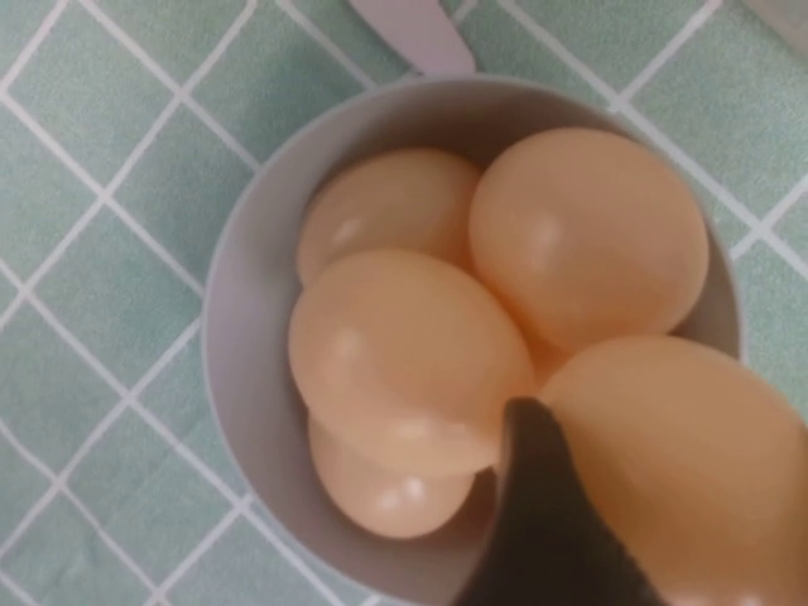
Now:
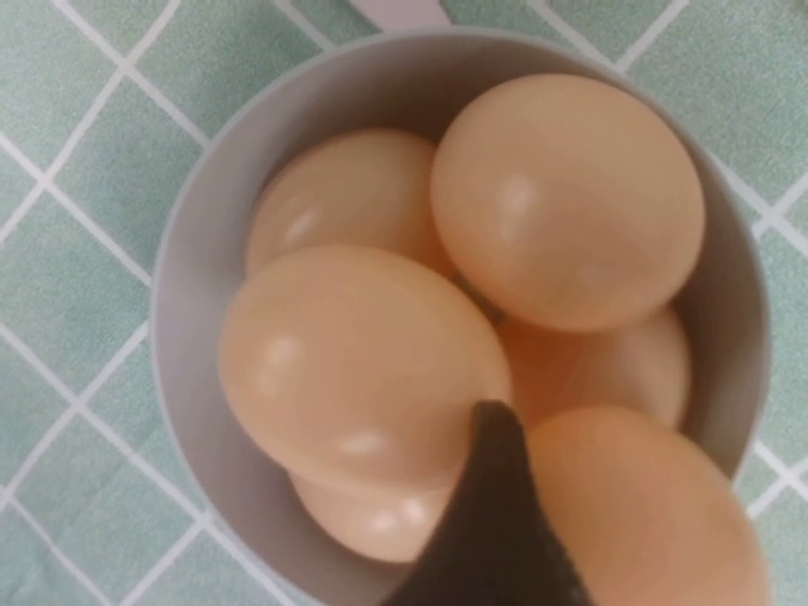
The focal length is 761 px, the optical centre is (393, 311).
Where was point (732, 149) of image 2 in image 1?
[724, 170]
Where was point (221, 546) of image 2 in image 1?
[257, 530]
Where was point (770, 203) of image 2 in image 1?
[759, 218]
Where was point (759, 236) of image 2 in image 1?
[748, 248]
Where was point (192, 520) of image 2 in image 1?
[231, 505]
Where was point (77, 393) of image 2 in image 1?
[129, 387]
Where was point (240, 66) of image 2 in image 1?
[284, 94]
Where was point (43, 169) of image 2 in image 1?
[103, 186]
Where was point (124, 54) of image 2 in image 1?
[180, 84]
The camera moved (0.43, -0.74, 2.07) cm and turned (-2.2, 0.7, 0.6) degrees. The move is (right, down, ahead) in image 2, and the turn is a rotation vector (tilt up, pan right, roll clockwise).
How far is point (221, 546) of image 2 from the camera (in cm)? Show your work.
Match in image 1: (257, 530)
Lens distortion: small
With the camera's turn undone = (257, 530) rotated by (2.2, -0.7, -0.6) degrees = (251, 501)
Disparity in y = 501 - 546 = -45 px
Pixels from centre = 501 - 311 = 190 px
Depth = (focal length * move down - pixels from centre * move ahead) / disparity = (761 * (-0.74) - 190 * 2.07) / (-45) = (-563.14 - 393.3) / (-45) = -956.44 / (-45) = 21.3 cm
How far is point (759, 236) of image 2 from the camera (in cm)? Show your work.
Match in image 1: (748, 248)
Lens distortion: small
With the camera's turn undone = (748, 248) rotated by (2.2, -0.7, -0.6) degrees = (737, 215)
Disparity in x = 737 - 759 = -22 px
Pixels from centre = 737 - 393 = 344 px
Depth = (focal length * move right - pixels from centre * move ahead) / disparity = (761 * 0.43 - 344 * 2.07) / (-22) = (327.23 - 712.08) / (-22) = -384.85 / (-22) = 17.5 cm
